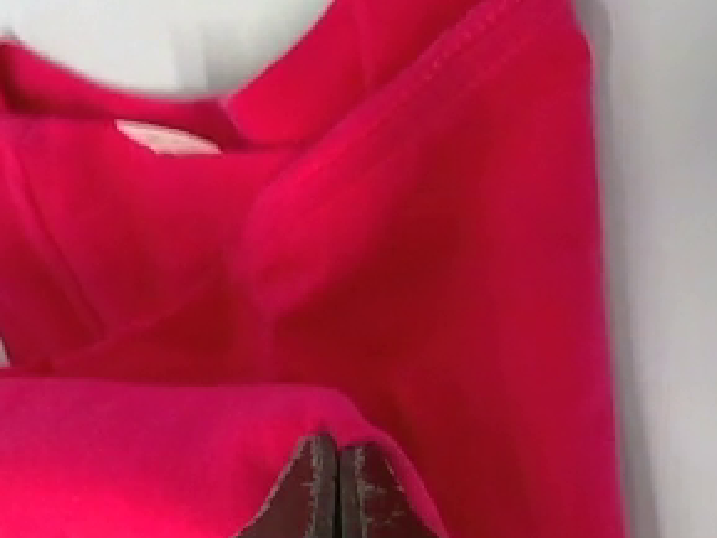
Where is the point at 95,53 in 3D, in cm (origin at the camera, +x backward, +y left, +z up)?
(-26.8, 7.2, 5.9)

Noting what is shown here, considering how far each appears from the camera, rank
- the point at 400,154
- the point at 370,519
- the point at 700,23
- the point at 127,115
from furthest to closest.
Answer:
the point at 127,115
the point at 400,154
the point at 700,23
the point at 370,519

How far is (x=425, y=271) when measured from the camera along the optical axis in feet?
0.678

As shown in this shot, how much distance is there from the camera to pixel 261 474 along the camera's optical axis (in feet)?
0.516

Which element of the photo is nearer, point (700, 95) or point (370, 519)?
point (370, 519)

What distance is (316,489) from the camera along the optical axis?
4.50 inches

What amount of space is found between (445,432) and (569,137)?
2.71 inches

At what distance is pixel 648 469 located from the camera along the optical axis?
0.206m

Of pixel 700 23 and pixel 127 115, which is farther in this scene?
pixel 127 115

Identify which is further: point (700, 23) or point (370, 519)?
point (700, 23)

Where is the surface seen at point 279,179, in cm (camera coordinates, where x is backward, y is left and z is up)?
(-22.1, 1.8, 2.0)

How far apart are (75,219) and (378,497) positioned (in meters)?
0.185

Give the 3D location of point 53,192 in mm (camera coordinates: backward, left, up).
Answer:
(-273, 86, 21)

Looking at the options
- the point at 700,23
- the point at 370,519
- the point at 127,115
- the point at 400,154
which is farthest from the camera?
the point at 127,115

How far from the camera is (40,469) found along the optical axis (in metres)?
0.187

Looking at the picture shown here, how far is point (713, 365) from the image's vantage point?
19.3 centimetres

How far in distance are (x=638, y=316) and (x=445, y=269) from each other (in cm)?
4.1

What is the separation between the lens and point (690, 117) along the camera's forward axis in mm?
184

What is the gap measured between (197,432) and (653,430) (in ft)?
0.318

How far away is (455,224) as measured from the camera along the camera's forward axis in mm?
200

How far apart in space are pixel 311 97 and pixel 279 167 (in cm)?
1.8

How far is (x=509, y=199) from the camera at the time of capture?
0.635 ft

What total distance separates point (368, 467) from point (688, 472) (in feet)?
0.346
